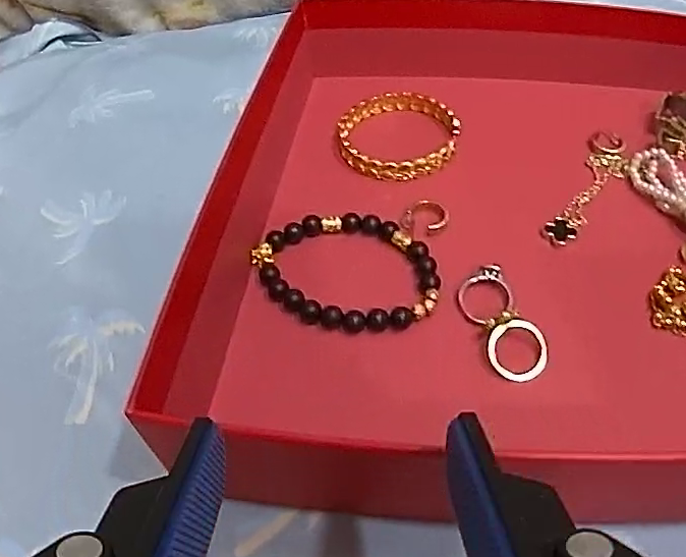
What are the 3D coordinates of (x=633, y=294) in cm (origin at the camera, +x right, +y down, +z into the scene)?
(10.9, 0.6, 21.7)

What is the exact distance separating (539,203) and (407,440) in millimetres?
122

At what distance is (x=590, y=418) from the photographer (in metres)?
0.188

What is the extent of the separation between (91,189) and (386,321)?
0.535ft

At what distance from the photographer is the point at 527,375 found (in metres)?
0.199

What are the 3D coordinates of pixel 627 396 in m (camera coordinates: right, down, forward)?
(0.095, 0.040, 0.191)

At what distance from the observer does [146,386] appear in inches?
6.11

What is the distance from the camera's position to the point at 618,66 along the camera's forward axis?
296 mm

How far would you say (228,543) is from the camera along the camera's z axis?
16.7 centimetres

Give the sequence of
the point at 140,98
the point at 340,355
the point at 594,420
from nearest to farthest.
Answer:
the point at 594,420 → the point at 340,355 → the point at 140,98

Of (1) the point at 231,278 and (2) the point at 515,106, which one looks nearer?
(1) the point at 231,278

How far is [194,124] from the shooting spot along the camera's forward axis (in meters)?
0.311

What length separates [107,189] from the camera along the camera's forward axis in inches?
11.12

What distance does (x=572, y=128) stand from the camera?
28.4 centimetres

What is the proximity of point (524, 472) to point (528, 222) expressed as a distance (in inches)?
5.24

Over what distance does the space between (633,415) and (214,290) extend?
14.5 cm

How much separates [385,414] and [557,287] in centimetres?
8.2

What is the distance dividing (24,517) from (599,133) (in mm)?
290

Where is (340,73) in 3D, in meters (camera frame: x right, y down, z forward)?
(-0.001, -0.110, 0.326)

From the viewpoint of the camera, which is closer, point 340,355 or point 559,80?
point 340,355

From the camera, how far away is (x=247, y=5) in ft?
1.387

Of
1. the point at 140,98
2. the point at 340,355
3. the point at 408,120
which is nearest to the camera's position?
the point at 340,355
